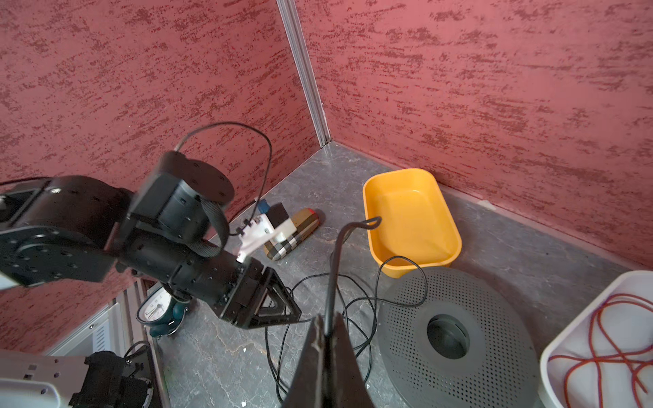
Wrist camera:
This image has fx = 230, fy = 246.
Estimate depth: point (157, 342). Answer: 51.6cm.
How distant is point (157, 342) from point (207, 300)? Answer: 41.1cm.
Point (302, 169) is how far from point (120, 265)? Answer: 60.3cm.
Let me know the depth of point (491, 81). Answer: 38.7cm.
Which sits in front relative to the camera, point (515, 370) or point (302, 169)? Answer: Point (515, 370).
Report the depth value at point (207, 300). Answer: 25.3cm.
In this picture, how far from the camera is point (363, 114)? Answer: 67.3cm.
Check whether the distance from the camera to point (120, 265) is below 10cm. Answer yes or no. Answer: No.
